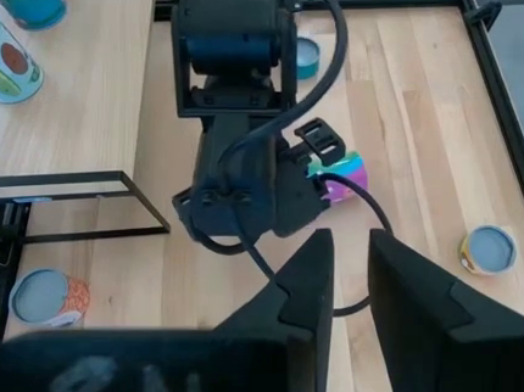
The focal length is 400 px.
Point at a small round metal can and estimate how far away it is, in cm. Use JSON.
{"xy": [489, 251], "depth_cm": 52.1}
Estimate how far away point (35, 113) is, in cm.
44.5
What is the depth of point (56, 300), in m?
0.451
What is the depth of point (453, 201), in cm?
58.1
